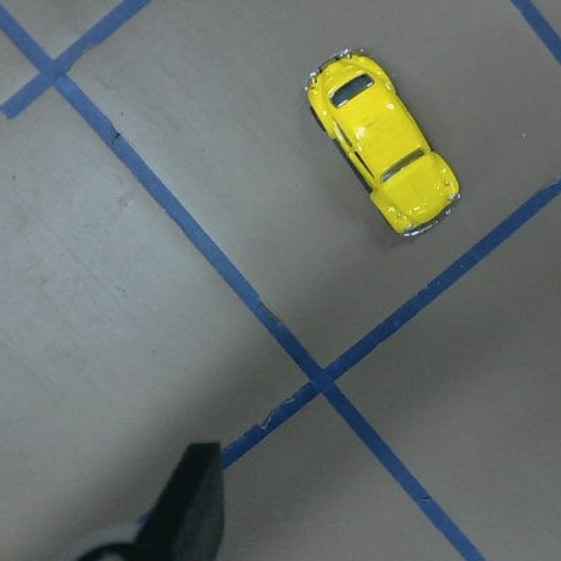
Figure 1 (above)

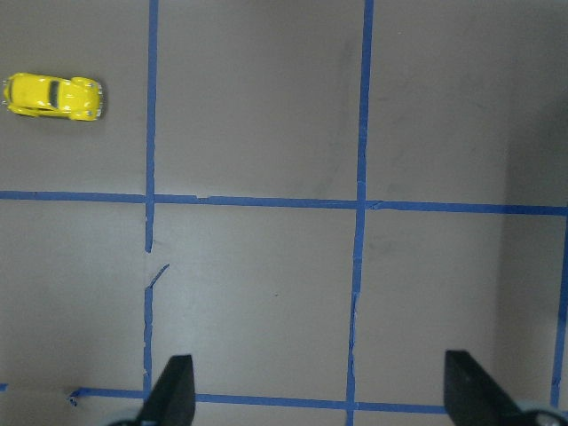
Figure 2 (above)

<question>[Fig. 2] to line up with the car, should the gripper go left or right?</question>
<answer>left</answer>
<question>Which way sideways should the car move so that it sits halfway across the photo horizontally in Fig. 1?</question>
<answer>left</answer>
